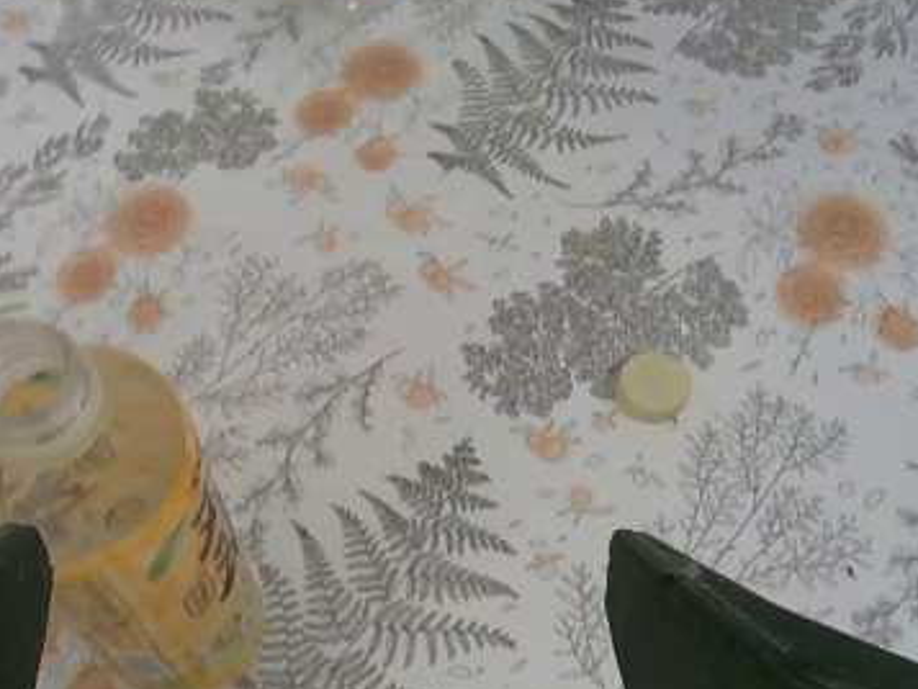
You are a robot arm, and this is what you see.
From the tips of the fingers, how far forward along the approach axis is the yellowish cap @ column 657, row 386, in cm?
Looking down the gripper's axis, the fingertips are behind the yellowish cap @ column 657, row 386 by 20 centimetres.
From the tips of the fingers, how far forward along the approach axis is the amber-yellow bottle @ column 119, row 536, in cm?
Looking down the gripper's axis, the fingertips are behind the amber-yellow bottle @ column 119, row 536 by 5 centimetres.
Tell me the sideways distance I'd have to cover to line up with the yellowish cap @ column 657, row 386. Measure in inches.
The lateral offset of the yellowish cap @ column 657, row 386 from the gripper fingertips is 6 inches right.
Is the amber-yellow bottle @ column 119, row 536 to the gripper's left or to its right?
With the gripper as reference, the amber-yellow bottle @ column 119, row 536 sits to the left.
